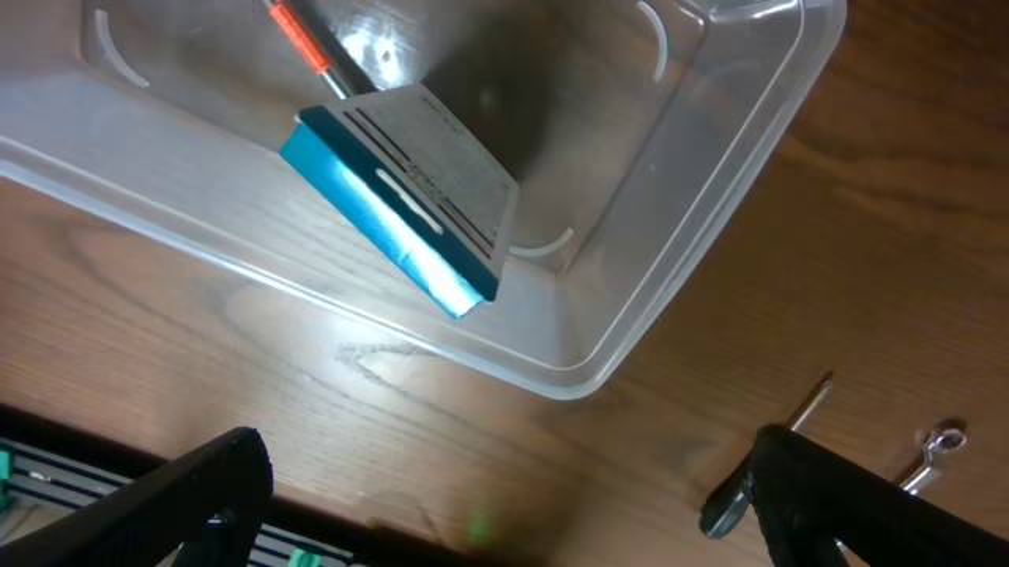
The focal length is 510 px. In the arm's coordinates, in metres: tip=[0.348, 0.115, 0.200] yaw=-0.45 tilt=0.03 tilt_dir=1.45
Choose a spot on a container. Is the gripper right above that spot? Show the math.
Container: pixel (628, 100)
Spot straight below the gripper: (502, 308)
Error right in the picture ~ 0.064 m
Error up in the picture ~ 0.052 m
Picture right, in the arm's axes = (cos(yaw), sin(yaw)) = (cos(-0.45), sin(-0.45)) = (0.900, -0.435)
Picture up, in the arm's axes = (-sin(yaw), cos(yaw)) = (0.435, 0.900)
Move = error right * picture right + error up * picture up = 0.064 * (0.900, -0.435) + 0.052 * (0.435, 0.900) = (0.080, 0.019) m
New position = tip + move = (0.348, 0.115) + (0.080, 0.019) = (0.428, 0.134) m
Distance to move = sqrt(0.080**2 + 0.019**2) = 0.082 m
Lined up (within 0.02 m)? 0.082 >= 0.02, so no
